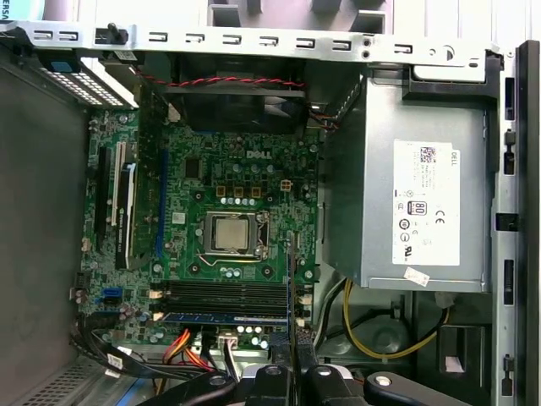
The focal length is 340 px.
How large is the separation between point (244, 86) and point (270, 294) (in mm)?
211

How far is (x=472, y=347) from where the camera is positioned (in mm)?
206

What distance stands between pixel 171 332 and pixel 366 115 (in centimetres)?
27.7

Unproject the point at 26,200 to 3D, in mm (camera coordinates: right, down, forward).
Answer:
(-197, -5, 271)

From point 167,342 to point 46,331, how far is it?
0.109 meters

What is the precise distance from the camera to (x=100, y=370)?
0.323 meters

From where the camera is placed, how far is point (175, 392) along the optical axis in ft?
0.306

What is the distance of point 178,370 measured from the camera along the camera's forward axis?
0.933ft

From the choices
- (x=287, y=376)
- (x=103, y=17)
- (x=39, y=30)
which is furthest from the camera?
(x=103, y=17)

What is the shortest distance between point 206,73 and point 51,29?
0.093m

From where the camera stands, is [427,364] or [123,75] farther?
[427,364]

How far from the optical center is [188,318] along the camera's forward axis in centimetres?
32.1

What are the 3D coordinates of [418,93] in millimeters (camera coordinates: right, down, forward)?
(92, -69, 205)

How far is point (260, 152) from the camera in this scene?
1.160 ft

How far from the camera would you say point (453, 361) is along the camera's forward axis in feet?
0.685

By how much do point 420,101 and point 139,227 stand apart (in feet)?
0.777

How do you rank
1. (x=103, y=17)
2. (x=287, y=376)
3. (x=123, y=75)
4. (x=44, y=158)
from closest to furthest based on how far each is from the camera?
(x=287, y=376) < (x=123, y=75) < (x=44, y=158) < (x=103, y=17)

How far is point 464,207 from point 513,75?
0.087m

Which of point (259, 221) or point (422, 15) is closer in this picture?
point (259, 221)

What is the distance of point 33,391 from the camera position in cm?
28.2

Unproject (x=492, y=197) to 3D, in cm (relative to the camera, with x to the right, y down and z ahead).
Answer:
(14.0, -0.6, 20.8)

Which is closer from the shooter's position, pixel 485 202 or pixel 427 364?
pixel 485 202

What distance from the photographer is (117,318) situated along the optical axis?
32.9 centimetres
